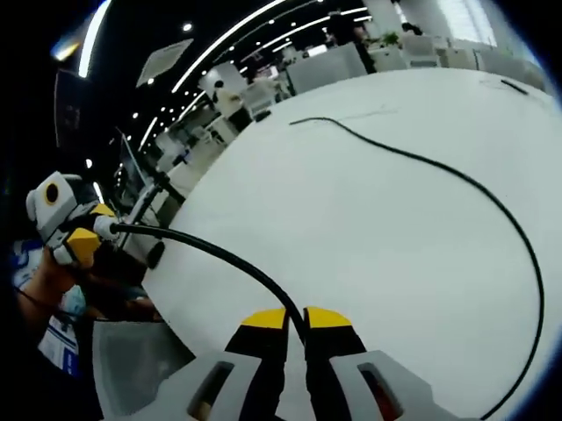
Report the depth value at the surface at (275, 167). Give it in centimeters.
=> 42 centimeters
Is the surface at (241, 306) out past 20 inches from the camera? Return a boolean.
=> False
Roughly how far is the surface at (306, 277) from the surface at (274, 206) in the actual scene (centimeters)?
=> 15 centimeters
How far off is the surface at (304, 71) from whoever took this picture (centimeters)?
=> 88 centimeters
